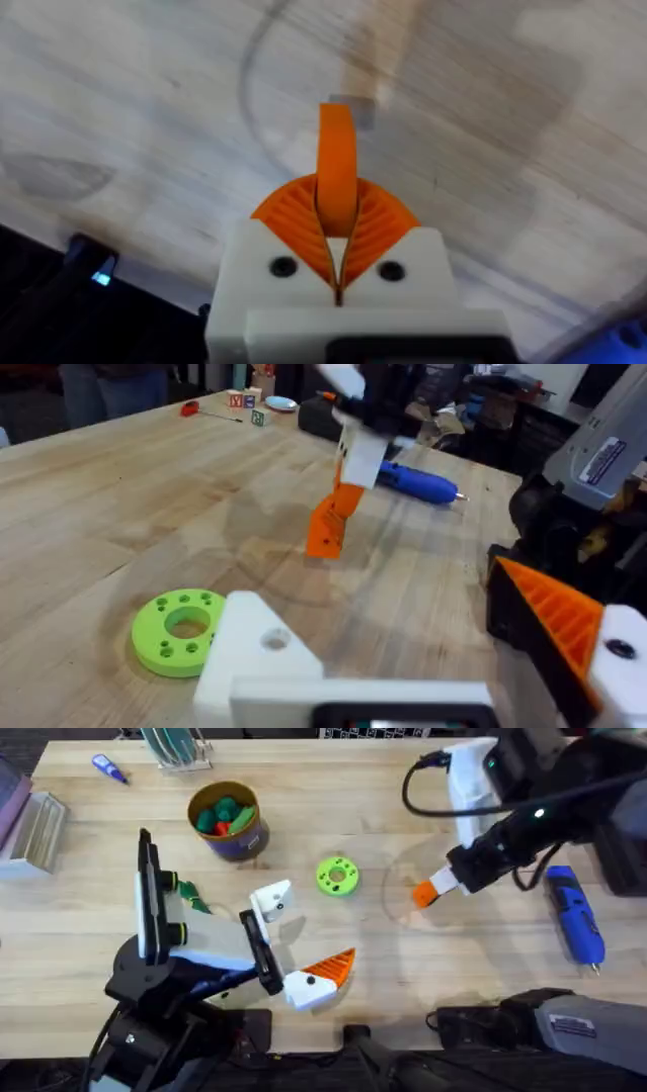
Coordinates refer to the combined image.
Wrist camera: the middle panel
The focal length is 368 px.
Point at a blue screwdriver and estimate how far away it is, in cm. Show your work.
Position in the image: (420, 483)
Edge pixels: (416, 497), (424, 471)
Apparent size = sqrt((424 - 416)**2 + (497 - 471)**2) = 27 px
True size ~ 4.8 cm
Depth = focal length * true size / apparent size = 368 * 4.8 / 27 = 65.4 cm
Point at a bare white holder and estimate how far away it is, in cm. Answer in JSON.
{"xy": [261, 658], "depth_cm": 10.0}
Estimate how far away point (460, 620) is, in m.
0.430
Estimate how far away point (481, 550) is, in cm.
57.2
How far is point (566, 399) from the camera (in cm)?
189.4
